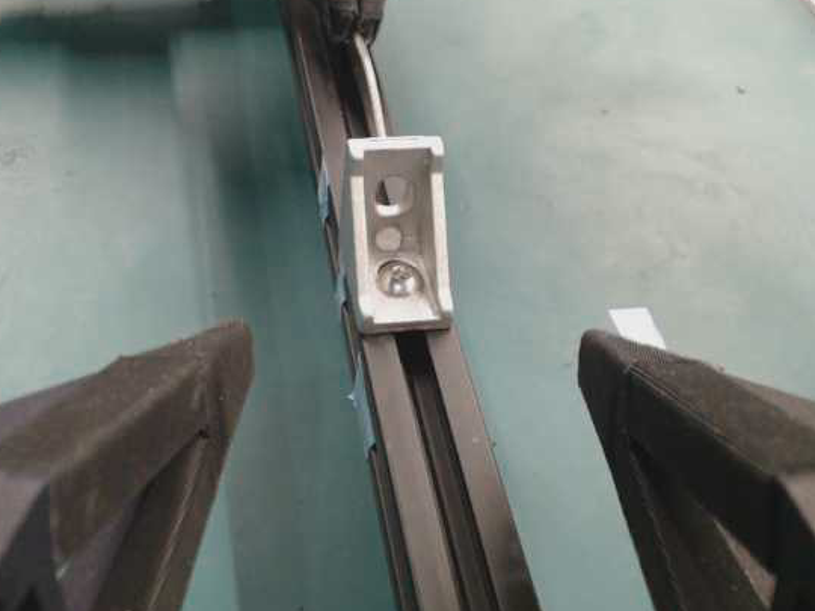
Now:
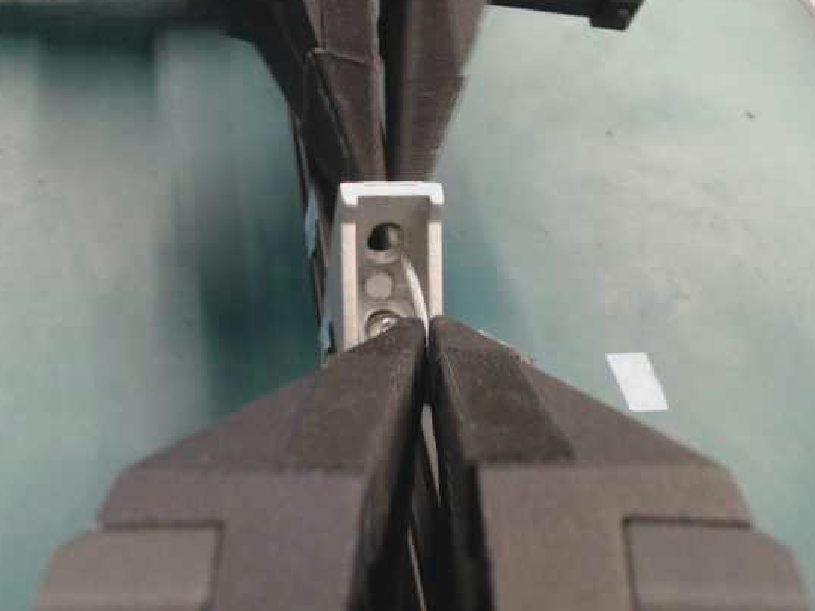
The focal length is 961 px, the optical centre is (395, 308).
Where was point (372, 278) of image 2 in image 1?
[381, 231]
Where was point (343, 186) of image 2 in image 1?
[350, 142]
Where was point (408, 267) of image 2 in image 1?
[414, 219]
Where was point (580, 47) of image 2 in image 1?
[574, 35]
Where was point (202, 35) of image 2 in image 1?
[215, 38]
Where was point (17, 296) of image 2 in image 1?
[51, 275]
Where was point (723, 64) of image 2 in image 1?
[714, 45]
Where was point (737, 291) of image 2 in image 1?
[733, 250]
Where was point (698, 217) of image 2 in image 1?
[693, 185]
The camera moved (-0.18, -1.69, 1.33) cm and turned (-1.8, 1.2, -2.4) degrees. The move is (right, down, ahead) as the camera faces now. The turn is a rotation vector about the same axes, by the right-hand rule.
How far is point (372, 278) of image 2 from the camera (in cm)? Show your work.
Same point in image 1: (381, 231)
Lens distortion: small
With the camera's turn undone = (381, 231) rotated by (1.8, -1.2, 2.4) degrees = (365, 200)
Shift in y = 200 - 278 = -78 px
Pixels from centre = 200 - 308 = -108 px
Depth = (focal length * move down - pixels from centre * move ahead) / shift = (961 * (-1.69) - (-108) * 1.33) / (-78) = (-1624.09 - (-143.64)) / (-78) = -1480.45 / (-78) = 19.0 cm
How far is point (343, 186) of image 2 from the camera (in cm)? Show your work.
Same point in image 1: (350, 142)
Lens distortion: small
With the camera's turn undone = (350, 142) rotated by (1.8, -1.2, 2.4) degrees = (337, 108)
Shift in y = 108 - 186 = -78 px
Pixels from centre = 108 - 308 = -200 px
Depth = (focal length * move down - pixels from centre * move ahead) / shift = (961 * (-1.69) - (-200) * 1.33) / (-78) = (-1624.09 - (-266)) / (-78) = -1358.09 / (-78) = 17.4 cm
